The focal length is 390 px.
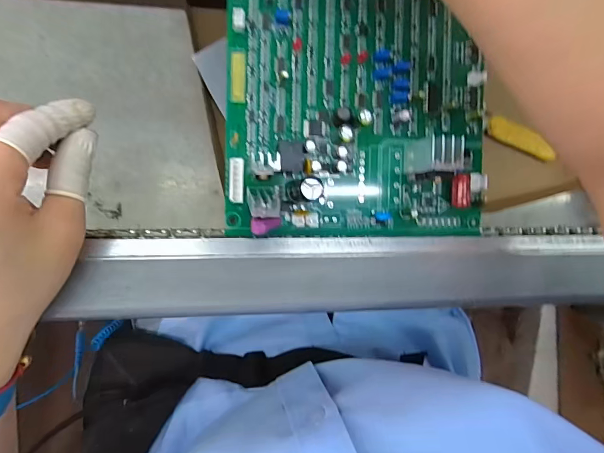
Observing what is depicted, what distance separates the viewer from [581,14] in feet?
0.576

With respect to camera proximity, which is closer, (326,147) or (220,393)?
(326,147)

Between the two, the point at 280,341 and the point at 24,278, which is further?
the point at 280,341

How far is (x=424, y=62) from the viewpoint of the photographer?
26.8 centimetres

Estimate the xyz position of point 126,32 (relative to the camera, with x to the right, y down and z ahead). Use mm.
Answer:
(-151, -167, 317)

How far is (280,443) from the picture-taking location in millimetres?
219

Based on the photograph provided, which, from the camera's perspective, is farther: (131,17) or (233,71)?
(131,17)

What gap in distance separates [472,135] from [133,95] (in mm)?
274

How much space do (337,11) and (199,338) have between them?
0.308 metres

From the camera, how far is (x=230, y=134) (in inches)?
9.60

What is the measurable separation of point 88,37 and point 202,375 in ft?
1.033

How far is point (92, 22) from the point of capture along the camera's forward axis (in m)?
0.312

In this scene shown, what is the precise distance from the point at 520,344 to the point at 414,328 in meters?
0.316

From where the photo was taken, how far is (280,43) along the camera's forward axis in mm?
247

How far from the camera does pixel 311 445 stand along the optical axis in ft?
0.696

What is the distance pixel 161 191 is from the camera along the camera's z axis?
1.098ft

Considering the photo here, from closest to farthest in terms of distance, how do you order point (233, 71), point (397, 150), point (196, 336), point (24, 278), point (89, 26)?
1. point (24, 278)
2. point (233, 71)
3. point (397, 150)
4. point (89, 26)
5. point (196, 336)

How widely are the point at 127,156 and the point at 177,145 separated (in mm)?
44

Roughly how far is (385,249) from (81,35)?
0.335 m

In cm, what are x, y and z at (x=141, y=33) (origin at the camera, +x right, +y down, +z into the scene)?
(-13.8, -16.7, 31.9)

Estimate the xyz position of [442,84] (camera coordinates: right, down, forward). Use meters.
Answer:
(0.096, -0.098, 0.272)

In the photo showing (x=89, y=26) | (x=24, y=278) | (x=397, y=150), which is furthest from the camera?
(x=89, y=26)

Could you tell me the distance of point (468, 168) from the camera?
0.276 meters
